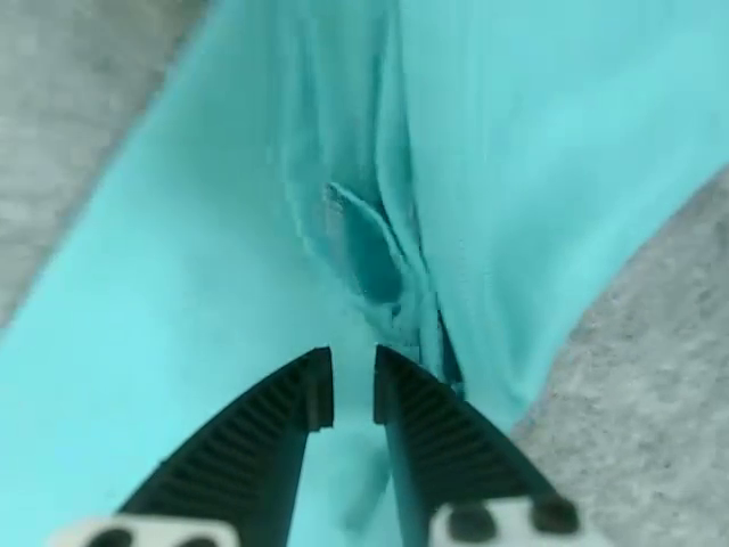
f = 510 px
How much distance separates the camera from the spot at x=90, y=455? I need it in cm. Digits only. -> 18
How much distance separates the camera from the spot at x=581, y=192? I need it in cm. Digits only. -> 13
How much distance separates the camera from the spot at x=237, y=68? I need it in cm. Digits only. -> 13
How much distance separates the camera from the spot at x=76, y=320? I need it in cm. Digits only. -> 16
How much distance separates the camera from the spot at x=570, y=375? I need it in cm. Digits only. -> 16
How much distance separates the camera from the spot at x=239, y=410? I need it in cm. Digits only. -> 11
